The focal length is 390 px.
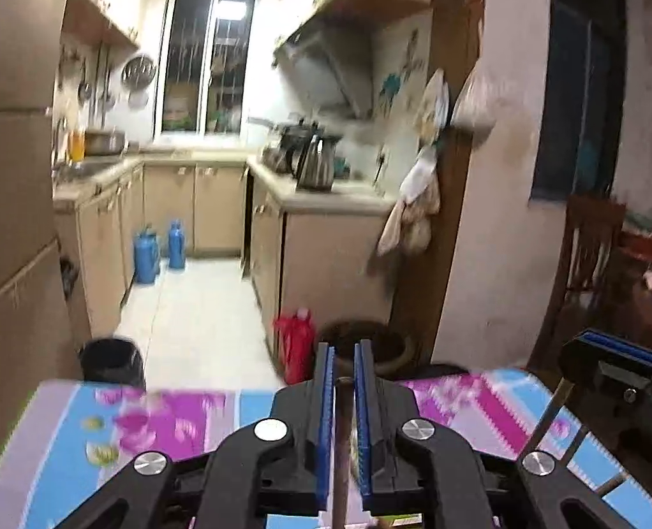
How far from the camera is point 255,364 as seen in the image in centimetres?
179.6

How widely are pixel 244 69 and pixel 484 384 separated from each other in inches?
126.90

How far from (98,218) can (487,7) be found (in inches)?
70.41

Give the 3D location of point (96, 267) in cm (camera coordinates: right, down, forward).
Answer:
(-101.2, 2.1, 151.9)

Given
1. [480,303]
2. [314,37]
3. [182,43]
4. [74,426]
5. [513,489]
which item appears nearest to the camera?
[513,489]

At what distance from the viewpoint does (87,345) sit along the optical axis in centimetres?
128.0

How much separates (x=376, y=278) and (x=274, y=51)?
218.2 centimetres

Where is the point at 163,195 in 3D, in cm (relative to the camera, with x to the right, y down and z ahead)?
(-119.9, -49.2, 268.0)

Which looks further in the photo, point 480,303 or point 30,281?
point 480,303

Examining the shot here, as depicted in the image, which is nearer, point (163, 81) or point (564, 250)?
point (564, 250)

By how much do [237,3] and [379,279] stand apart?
8.904 ft

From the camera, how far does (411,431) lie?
80mm

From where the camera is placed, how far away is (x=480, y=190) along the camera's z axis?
4.430 feet

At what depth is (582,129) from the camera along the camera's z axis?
154.3 cm

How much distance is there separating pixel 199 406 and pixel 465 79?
126.9cm

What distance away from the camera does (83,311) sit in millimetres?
1374

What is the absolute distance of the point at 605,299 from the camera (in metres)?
1.631

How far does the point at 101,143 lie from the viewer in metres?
2.397

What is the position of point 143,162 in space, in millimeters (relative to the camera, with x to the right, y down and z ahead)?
(-1315, -717, 2544)

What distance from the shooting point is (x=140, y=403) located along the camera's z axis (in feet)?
1.500

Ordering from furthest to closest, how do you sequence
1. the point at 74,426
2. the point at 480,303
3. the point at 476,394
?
the point at 480,303
the point at 476,394
the point at 74,426

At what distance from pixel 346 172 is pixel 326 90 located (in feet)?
1.781

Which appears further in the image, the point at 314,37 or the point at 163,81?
the point at 163,81
